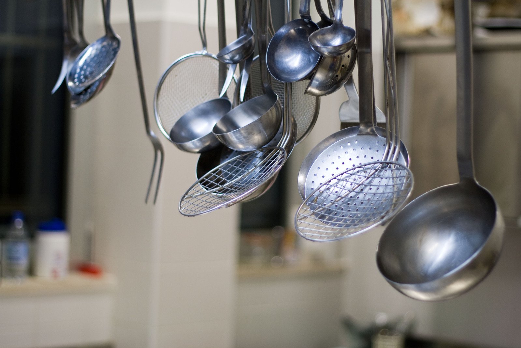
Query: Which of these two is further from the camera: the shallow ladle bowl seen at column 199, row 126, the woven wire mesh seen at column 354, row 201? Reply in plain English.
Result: Between the woven wire mesh seen at column 354, row 201 and the shallow ladle bowl seen at column 199, row 126, the one that lies farther from the camera is the shallow ladle bowl.
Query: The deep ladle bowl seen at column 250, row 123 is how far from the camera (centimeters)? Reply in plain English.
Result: The photo places the deep ladle bowl seen at column 250, row 123 at a depth of 113.9 cm.
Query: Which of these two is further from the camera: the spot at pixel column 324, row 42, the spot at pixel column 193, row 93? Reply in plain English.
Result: Comparing how far the spot at pixel column 324, row 42 and the spot at pixel column 193, row 93 are from the camera, the farther is the spot at pixel column 193, row 93.
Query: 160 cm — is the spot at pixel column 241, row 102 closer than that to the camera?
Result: Yep
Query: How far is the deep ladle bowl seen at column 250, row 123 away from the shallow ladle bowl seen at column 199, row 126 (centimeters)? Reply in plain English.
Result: The direct distance between the deep ladle bowl seen at column 250, row 123 and the shallow ladle bowl seen at column 199, row 126 works out to 16.0 cm.
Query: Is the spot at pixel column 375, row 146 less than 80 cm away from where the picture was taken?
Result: Nope
